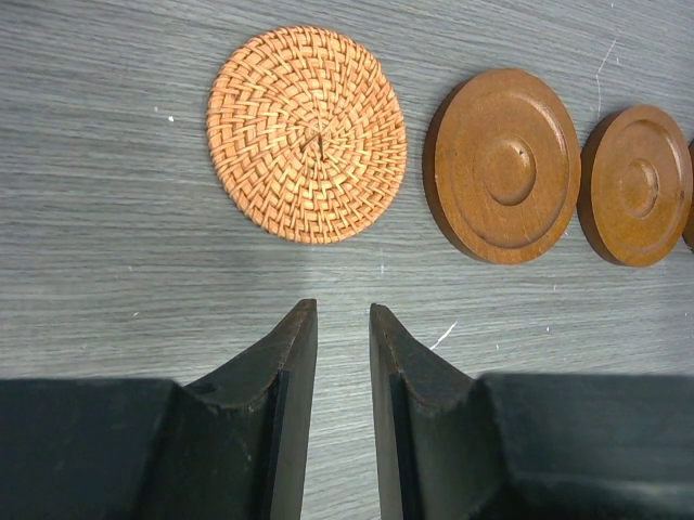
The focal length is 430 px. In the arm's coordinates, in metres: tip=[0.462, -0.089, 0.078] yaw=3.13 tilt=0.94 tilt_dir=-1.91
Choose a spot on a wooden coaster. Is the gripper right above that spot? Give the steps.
Wooden coaster: pixel (502, 152)
Going straight down, the gripper lands at: (292, 295)
Gap right in the picture ≈ 0.120 m
Gap up in the picture ≈ 0.079 m
Picture right, in the arm's axes = (cos(yaw), sin(yaw)) = (cos(3.13), sin(3.13)) = (-1.000, 0.012)
Picture up, in the arm's axes = (-sin(yaw), cos(yaw)) = (-0.012, -1.000)
Move = gap right * picture right + gap up * picture up = 0.120 * (-1.000, 0.012) + 0.079 * (-0.012, -1.000) = (-0.121, -0.078) m
Target = tip + move = (0.462, -0.089) + (-0.121, -0.078) = (0.341, -0.167) m
Distance to move = sqrt((-0.121)^2 + (-0.078)^2) = 0.144 m
Lined up (within 0.02 m)? 0.144 >= 0.02, so no
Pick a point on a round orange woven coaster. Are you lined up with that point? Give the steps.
Round orange woven coaster: pixel (307, 125)
Going straight down, the gripper lands at: (292, 295)
Gap right in the picture ≈ 0.003 m
Gap up in the picture ≈ 0.078 m
Picture right, in the arm's axes = (cos(yaw), sin(yaw)) = (cos(3.13), sin(3.13)) = (-1.000, 0.012)
Picture up, in the arm's axes = (-sin(yaw), cos(yaw)) = (-0.012, -1.000)
Move = gap right * picture right + gap up * picture up = 0.003 * (-1.000, 0.012) + 0.078 * (-0.012, -1.000) = (-0.004, -0.078) m
Target = tip + move = (0.462, -0.089) + (-0.004, -0.078) = (0.458, -0.167) m
Distance to move = sqrt((-0.004)^2 + (-0.078)^2) = 0.078 m
Lined up (within 0.02 m)? 0.078 >= 0.02, so no
